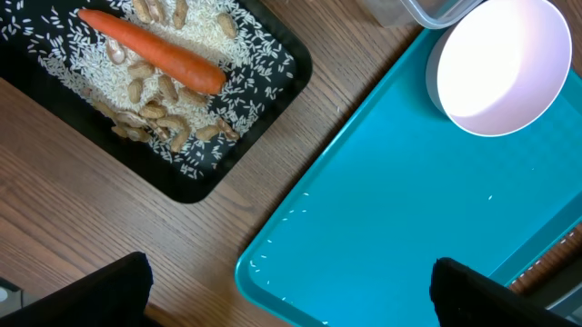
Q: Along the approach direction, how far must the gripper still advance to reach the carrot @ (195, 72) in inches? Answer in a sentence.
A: The fingertips would come level with the carrot @ (195, 72) after a forward move of 7.7 inches.
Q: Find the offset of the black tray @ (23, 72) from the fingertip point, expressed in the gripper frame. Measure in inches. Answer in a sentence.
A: For the jaws to reach the black tray @ (23, 72), they need to travel 9.4 inches to the left, 1.2 inches up and 7.9 inches forward.
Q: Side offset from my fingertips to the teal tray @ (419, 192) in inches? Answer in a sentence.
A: The lateral move that lines the hand up with the teal tray @ (419, 192) is 5.8 inches to the right.
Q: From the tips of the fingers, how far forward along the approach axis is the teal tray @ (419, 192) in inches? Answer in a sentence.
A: The forward distance from the fingertips along the tool axis to the teal tray @ (419, 192) is 8.7 inches.
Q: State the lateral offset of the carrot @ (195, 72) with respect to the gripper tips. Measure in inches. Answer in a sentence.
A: Compared with the fingertips, the carrot @ (195, 72) sits off to the side by 3.3 inches to the left.
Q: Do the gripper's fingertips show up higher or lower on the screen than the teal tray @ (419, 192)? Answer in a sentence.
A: The gripper's fingertips are lower in the image.
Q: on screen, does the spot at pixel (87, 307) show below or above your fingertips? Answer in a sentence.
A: In the camera image, the spot at pixel (87, 307) is below the fingertips.
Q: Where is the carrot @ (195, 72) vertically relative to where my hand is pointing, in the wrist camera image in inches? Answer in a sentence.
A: In the wrist camera image, the vertical offset of the carrot @ (195, 72) from the gripper's pointing line is 1.2 inches up.
